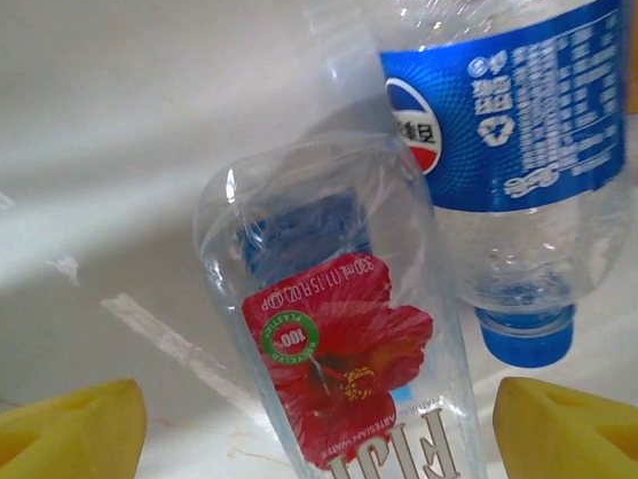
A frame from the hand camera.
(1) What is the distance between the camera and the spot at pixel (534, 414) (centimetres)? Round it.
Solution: From where the picture was taken, the spot at pixel (534, 414) is about 8 cm away.
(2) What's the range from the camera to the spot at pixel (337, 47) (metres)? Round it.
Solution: Along the camera's viewing axis, the spot at pixel (337, 47) is 0.13 m out.
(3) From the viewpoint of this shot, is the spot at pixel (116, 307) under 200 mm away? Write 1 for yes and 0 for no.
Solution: 1
